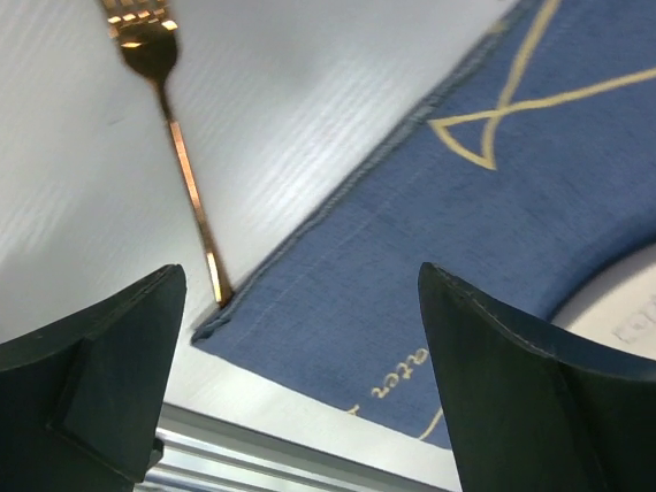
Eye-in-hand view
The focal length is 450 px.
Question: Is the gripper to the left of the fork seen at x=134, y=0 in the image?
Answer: no

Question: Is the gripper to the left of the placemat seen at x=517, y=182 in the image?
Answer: yes

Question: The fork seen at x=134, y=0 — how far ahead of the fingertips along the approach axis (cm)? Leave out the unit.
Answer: 8.3

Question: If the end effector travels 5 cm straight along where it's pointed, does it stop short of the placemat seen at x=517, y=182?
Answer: yes

